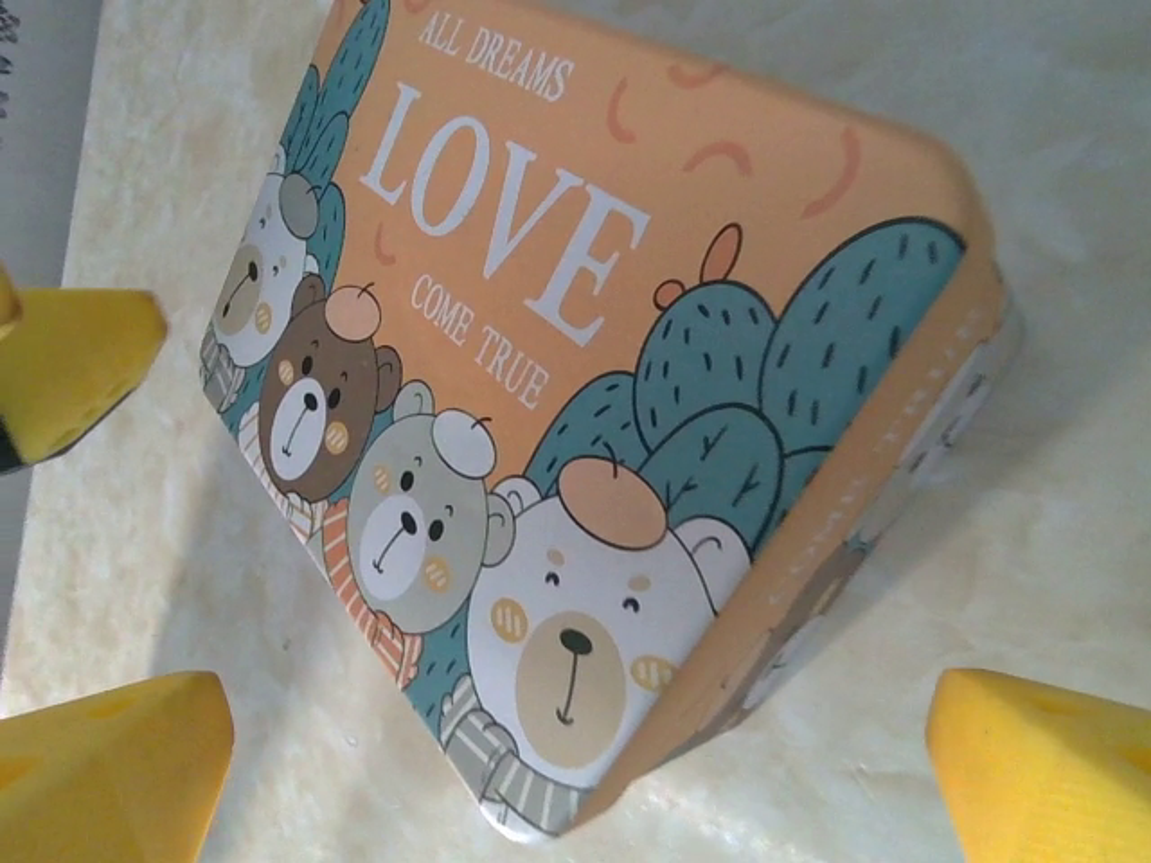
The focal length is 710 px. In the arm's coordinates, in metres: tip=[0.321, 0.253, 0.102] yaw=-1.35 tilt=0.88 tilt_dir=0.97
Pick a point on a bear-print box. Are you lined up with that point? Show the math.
Bear-print box: at (601, 333)
Spot straight below the gripper: (656, 685)
Error right in the picture ≈ -0.008 m
Error up in the picture ≈ 0.056 m
Picture right, in the arm's axes = (cos(yaw), sin(yaw)) = (cos(-1.35), sin(-1.35)) = (0.219, -0.976)
Picture up, in the arm's axes = (-sin(yaw), cos(yaw)) = (0.976, 0.219)
Move = error right * picture right + error up * picture up = -0.008 * (0.219, -0.976) + 0.056 * (0.976, 0.219) = (0.053, 0.020) m
Goal = tip + move = (0.321, 0.253) + (0.053, 0.020) = (0.374, 0.273) m
Distance to move = sqrt(0.053^2 + 0.020^2) = 0.057 m
Lined up (within 0.02 m)? 0.057 >= 0.02, so no
